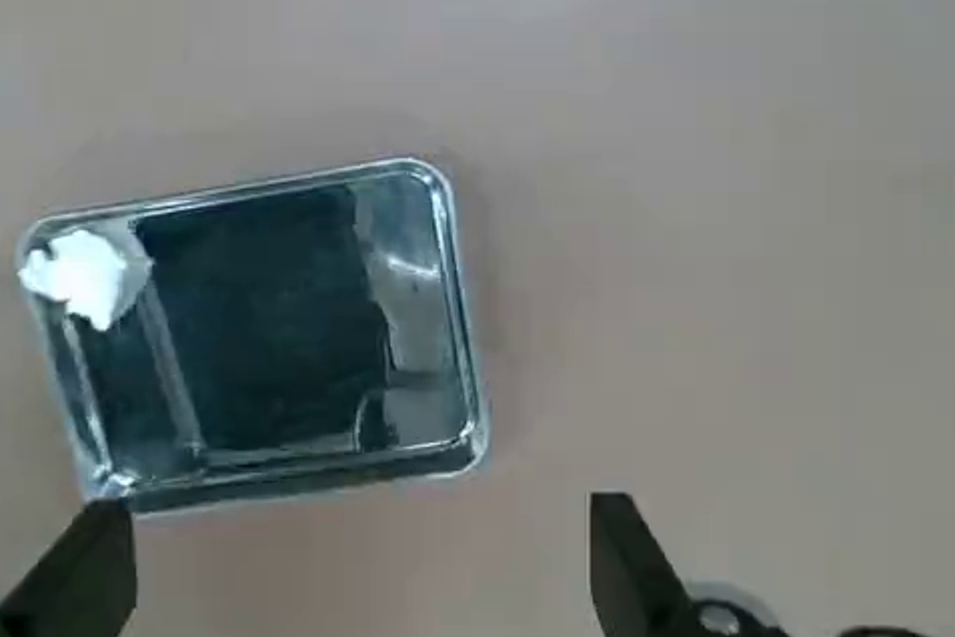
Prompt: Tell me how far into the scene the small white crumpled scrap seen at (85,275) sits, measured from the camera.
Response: 48 cm

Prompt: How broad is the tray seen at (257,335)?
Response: 26 cm

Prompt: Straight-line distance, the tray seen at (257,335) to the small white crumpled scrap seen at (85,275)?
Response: 11 cm

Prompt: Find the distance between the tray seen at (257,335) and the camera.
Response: 48 cm

